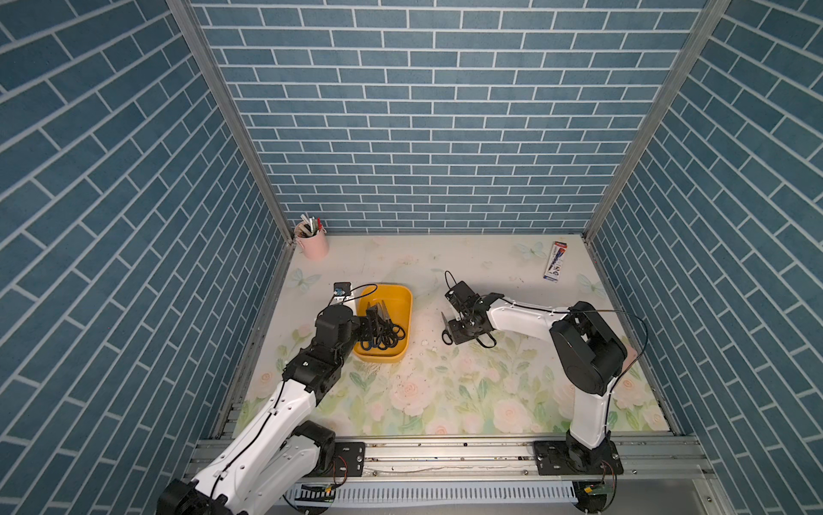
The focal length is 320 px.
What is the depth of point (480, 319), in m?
0.708
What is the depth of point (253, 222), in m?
1.037
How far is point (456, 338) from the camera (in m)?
0.859
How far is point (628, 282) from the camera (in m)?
1.047
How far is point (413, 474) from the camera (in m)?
0.742
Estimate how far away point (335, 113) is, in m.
0.905
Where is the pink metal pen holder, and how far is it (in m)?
(317, 247), 1.102 m
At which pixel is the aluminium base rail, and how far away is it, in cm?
(443, 460), 76.6 cm
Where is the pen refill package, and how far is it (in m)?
(552, 272), 1.104 m
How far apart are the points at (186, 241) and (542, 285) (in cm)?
103.3
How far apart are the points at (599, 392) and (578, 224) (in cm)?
88.2
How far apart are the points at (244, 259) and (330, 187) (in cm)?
36.1
